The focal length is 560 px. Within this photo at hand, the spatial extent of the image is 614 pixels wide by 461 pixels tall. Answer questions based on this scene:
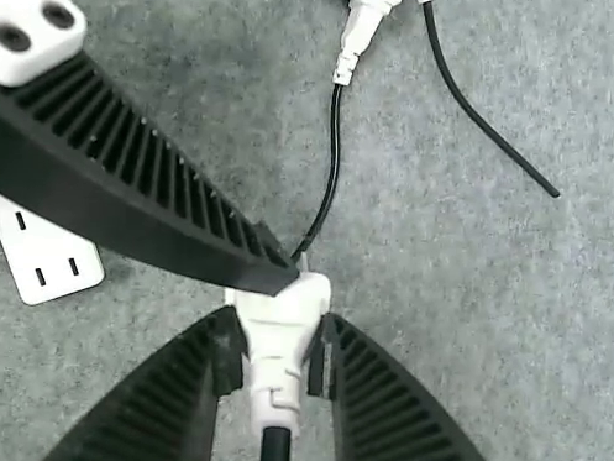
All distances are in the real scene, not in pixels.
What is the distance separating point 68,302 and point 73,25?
6.12 inches

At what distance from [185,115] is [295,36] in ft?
0.204

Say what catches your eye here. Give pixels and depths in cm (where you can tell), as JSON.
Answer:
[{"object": "white outlet block", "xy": [40, 256], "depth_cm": 20.7}, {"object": "thin black cord", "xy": [332, 176]}, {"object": "white two-prong plug", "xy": [276, 318], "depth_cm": 12.8}]

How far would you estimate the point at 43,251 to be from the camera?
0.682 ft

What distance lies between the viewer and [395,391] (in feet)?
0.334

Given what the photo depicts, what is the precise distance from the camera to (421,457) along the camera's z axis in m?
0.086

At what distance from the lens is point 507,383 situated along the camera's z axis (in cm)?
30.7

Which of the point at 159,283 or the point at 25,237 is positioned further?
the point at 159,283

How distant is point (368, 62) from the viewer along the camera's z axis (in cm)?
26.7

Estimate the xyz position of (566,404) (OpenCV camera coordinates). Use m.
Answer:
(0.151, 0.101, 0.321)

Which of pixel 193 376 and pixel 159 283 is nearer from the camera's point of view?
pixel 193 376

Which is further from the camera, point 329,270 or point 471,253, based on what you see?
point 471,253

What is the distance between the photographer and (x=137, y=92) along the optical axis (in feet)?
0.770

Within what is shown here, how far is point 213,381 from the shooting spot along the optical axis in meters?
0.111

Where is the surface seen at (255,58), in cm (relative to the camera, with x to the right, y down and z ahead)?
(-2.3, -7.6, 24.9)

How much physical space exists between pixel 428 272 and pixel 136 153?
0.208 meters

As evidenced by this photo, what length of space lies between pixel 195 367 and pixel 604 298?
0.294 m

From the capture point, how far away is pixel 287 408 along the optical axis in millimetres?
119
